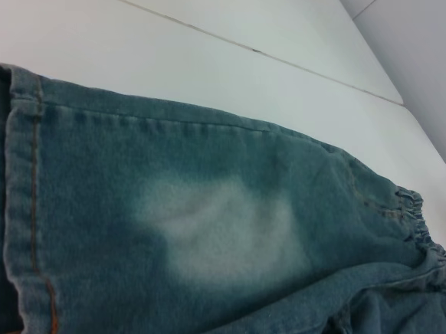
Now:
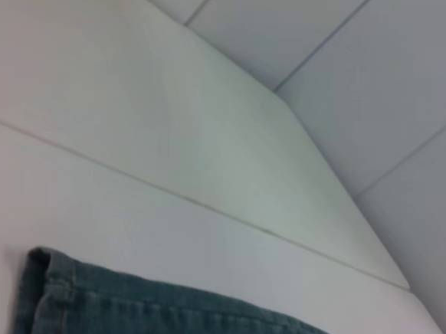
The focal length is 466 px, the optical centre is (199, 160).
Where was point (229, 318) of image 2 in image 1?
[209, 126]
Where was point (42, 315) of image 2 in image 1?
[13, 129]
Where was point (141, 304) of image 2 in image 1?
[116, 117]
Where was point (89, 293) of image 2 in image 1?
[60, 107]
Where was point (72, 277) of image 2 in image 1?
[39, 92]
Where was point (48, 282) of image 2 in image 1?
[14, 97]
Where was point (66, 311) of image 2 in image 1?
[38, 124]
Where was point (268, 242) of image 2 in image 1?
[251, 56]
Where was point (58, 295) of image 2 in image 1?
[27, 109]
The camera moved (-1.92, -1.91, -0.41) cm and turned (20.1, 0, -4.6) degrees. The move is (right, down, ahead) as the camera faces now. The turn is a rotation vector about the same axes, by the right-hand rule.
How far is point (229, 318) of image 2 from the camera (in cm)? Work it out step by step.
Same point in image 1: (209, 126)
Lens distortion: small
With the camera's turn undone = (209, 126) rotated by (-20.1, 0, 4.6) degrees = (205, 294)
Parallax in x = 205 − 229 = -24 px
Pixels from centre = 205 − 199 = 6 px
Depth = (focal length × move right − pixels from centre × move ahead) ÷ parallax = (466 × (-1.92) − 6 × (-0.41)) ÷ (-24) = (-894.72 − (-2.46)) ÷ (-24) = -892.26 ÷ (-24) = 37.2 cm
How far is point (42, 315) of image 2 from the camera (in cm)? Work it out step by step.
Same point in image 1: (13, 129)
Lens distortion: small
With the camera's turn undone = (13, 129) rotated by (-20.1, 0, 4.6) degrees = (3, 280)
Parallax in x = 3 − 42 = -39 px
Pixels from centre = 3 − 199 = -196 px
Depth = (focal length × move right − pixels from centre × move ahead) ÷ parallax = (466 × (-1.92) − (-196) × (-0.41)) ÷ (-39) = (-894.72 − 80.36) ÷ (-39) = -975.08 ÷ (-39) = 25.0 cm
